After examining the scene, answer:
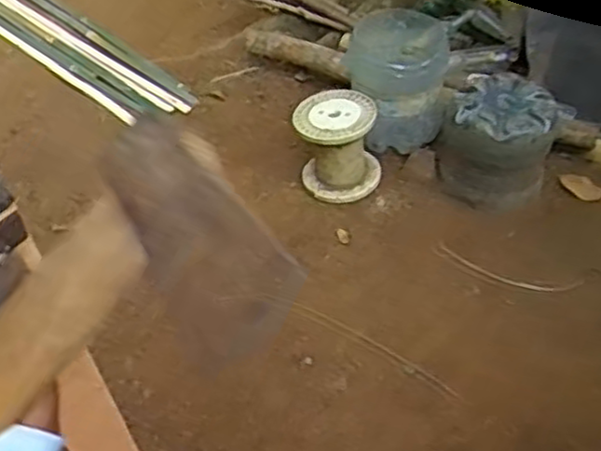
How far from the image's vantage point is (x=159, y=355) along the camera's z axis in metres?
1.504

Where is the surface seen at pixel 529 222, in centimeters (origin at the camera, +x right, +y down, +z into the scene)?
(60.5, -0.9, 191.0)

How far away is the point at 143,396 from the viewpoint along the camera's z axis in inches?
55.33

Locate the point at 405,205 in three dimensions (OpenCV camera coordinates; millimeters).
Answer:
(279, -53, 1907)

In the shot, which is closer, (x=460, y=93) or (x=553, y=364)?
(x=553, y=364)

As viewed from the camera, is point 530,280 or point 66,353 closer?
point 66,353

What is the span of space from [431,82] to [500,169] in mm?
290

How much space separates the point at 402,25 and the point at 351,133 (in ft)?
1.679

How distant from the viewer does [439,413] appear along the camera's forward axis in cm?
143.5

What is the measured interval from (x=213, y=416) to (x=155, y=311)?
26.9 centimetres

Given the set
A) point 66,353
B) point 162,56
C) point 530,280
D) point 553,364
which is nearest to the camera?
point 66,353

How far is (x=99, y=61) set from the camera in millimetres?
2514

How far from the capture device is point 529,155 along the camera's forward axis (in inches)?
71.80

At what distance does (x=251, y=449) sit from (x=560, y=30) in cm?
157.9

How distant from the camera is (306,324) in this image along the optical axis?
1577 mm

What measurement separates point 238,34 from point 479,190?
1.175m

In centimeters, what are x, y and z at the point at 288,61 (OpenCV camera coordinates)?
(-4.1, -55.7, 242.5)

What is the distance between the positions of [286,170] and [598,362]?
3.027 ft

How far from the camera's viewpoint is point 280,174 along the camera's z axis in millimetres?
1974

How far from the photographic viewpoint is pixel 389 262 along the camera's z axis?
1.750 m

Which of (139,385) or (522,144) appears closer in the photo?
(139,385)

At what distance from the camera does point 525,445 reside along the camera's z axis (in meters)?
1.429

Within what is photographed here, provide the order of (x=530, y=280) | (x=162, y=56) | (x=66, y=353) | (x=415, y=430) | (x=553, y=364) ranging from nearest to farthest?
1. (x=66, y=353)
2. (x=415, y=430)
3. (x=553, y=364)
4. (x=530, y=280)
5. (x=162, y=56)
